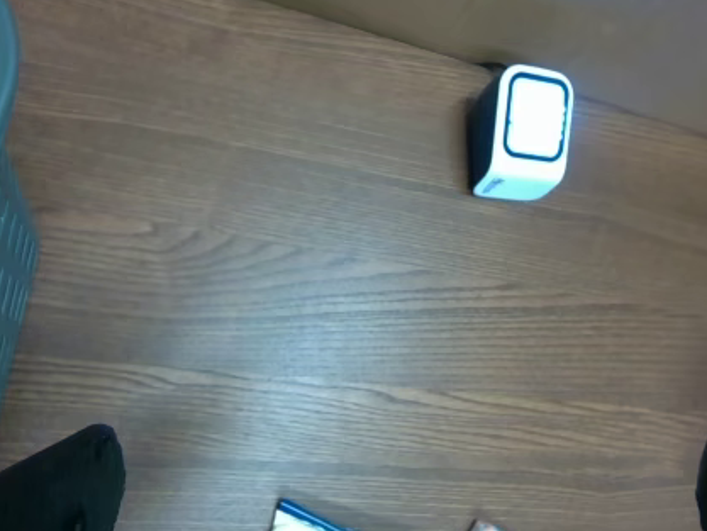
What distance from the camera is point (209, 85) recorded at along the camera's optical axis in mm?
535

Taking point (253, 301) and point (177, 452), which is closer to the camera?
point (177, 452)

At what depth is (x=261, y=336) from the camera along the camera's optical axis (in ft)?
1.651

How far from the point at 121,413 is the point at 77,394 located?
0.036m

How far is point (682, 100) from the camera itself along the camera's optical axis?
0.658 m

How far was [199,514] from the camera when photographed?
46.2 cm

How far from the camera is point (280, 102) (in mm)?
553

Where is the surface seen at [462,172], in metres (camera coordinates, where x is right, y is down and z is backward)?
(0.120, -0.103, -0.599)

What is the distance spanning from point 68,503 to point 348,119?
0.522 meters

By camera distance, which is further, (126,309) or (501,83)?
(501,83)

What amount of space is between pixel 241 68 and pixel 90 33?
0.133 meters

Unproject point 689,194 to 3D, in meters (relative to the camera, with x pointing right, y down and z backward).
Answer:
(0.451, -0.096, -0.699)

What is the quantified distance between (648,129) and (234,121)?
533 mm

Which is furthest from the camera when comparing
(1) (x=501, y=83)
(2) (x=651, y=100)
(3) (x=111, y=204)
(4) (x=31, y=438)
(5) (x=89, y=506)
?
(2) (x=651, y=100)

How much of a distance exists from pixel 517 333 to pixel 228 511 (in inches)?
13.00

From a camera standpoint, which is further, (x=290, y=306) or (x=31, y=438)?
(x=290, y=306)

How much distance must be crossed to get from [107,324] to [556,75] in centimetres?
48.2

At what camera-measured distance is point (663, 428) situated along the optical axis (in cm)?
61.4

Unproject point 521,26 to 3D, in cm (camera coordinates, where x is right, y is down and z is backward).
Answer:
(17.9, -25.5, -56.8)

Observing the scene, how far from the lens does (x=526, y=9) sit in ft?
1.783

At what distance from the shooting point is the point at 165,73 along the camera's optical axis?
0.525m

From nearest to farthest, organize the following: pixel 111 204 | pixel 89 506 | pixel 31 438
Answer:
pixel 89 506, pixel 31 438, pixel 111 204

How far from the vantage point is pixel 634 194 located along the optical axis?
2.198 feet
